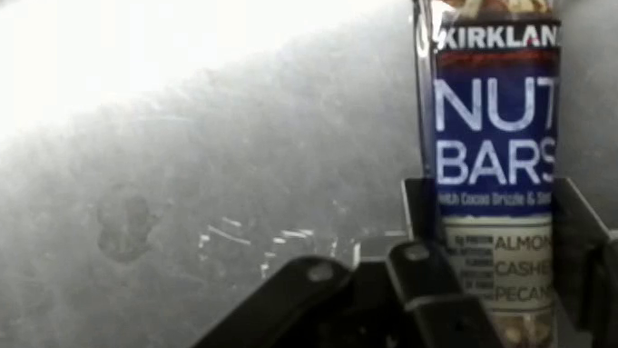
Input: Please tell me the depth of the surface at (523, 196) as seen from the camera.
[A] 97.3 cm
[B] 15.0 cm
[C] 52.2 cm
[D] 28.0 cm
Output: B
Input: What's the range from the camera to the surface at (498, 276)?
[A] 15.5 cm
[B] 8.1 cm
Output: A
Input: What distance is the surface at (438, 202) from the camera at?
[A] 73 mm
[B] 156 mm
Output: B
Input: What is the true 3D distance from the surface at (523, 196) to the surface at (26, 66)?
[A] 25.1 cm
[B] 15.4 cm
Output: B
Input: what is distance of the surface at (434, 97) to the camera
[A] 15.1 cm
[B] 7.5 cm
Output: A
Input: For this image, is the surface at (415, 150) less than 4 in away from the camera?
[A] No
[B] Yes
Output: A
